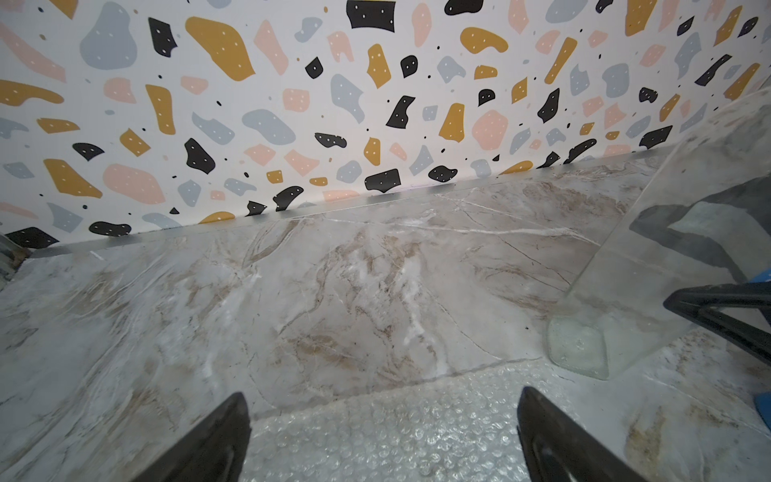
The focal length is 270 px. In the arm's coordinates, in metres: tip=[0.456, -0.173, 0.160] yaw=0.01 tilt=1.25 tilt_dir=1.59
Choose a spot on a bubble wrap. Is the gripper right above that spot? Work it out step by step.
Bubble wrap: pixel (437, 430)
Where the gripper would land: (387, 472)
Error right in the picture ~ 0.040 m
Error up in the picture ~ 0.025 m
Picture right, in the arm's axes = (cos(yaw), sin(yaw)) = (cos(0.01), sin(0.01)) = (1.000, 0.010)
Picture up, in the arm's axes = (-sin(yaw), cos(yaw)) = (-0.010, 1.000)
Move = error right * picture right + error up * picture up = 0.040 * (1.000, 0.010) + 0.025 * (-0.010, 1.000) = (0.040, 0.025) m
Target = tip + move = (0.456, -0.173) + (0.040, 0.025) = (0.496, -0.148) m
Distance to move = sqrt(0.040**2 + 0.025**2) = 0.047 m
Lined up (within 0.02 m)? 0.047 >= 0.02, so no
